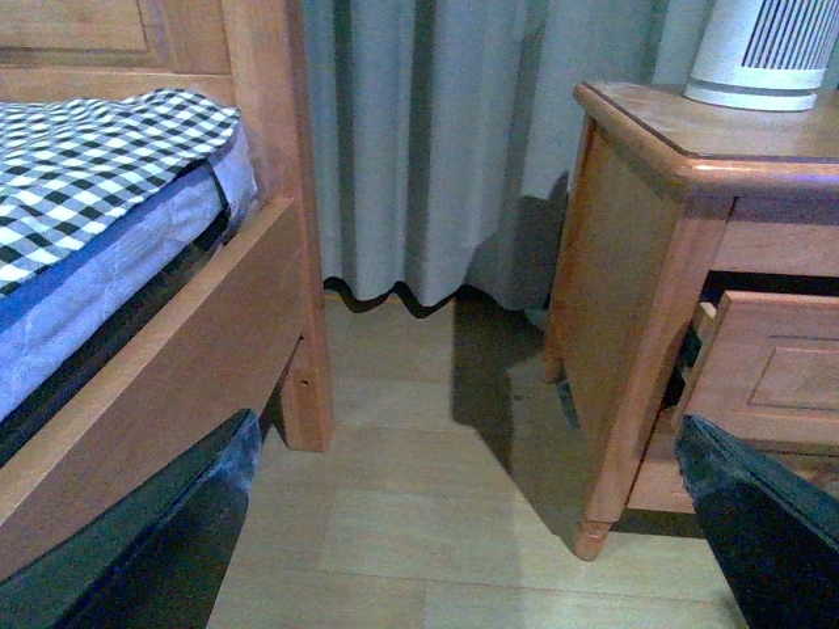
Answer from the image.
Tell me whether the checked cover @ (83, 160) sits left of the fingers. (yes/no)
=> yes
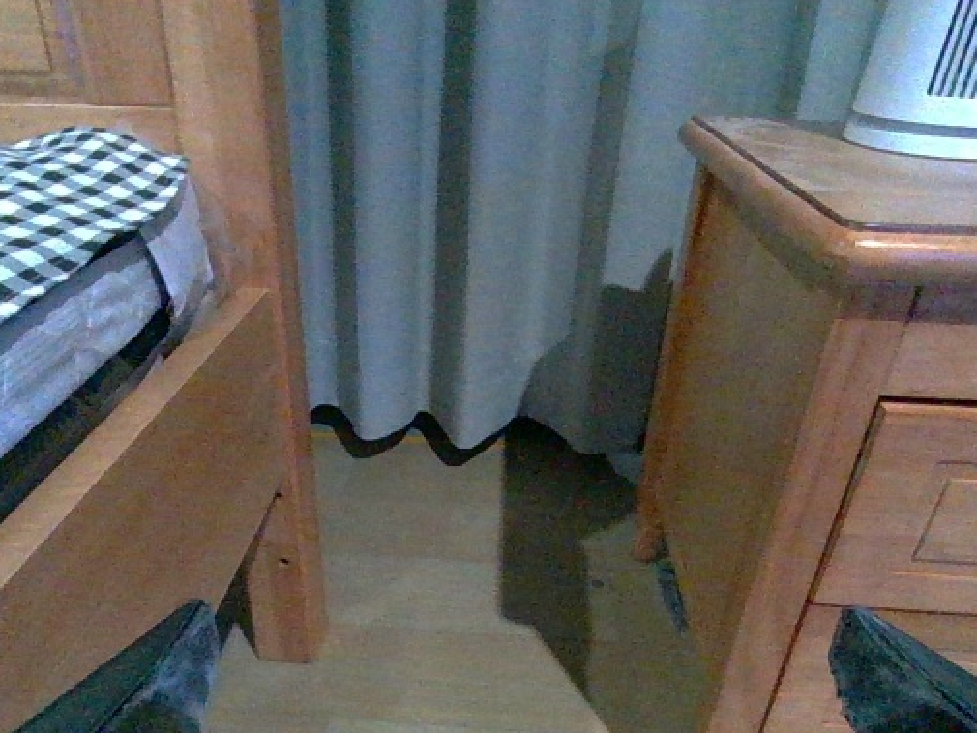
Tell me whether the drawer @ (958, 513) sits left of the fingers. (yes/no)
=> no
